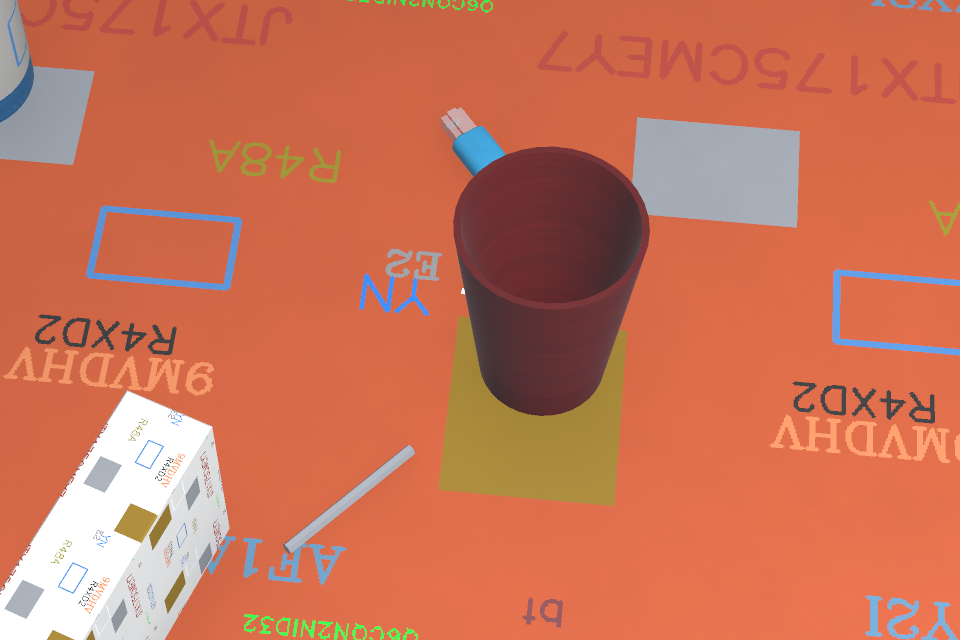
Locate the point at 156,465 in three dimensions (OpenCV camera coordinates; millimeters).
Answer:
(-125, 56, 905)

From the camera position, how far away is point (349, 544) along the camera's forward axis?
38.93 inches

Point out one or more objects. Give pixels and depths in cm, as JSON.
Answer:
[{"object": "plug", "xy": [470, 141], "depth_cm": 108.6}, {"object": "cup", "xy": [548, 255], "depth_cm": 101.8}]

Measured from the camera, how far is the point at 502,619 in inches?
38.26

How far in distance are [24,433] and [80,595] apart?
157 millimetres

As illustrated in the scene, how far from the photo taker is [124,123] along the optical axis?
1104 millimetres

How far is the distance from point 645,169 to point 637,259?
6.37 inches

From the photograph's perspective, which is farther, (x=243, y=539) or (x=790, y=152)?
(x=790, y=152)

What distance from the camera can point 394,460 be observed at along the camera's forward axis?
100.5cm

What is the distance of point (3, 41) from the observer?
1065mm

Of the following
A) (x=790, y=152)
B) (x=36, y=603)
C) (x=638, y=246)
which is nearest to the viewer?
(x=36, y=603)

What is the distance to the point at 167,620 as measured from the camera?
0.96m

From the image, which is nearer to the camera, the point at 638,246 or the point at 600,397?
the point at 638,246

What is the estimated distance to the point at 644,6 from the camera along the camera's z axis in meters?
1.15

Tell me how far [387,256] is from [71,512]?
0.23 meters

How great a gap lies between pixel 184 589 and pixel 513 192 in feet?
0.70

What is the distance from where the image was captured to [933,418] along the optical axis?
1.02 metres

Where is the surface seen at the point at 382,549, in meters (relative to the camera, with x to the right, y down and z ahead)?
(-0.041, 0.097, 0.988)
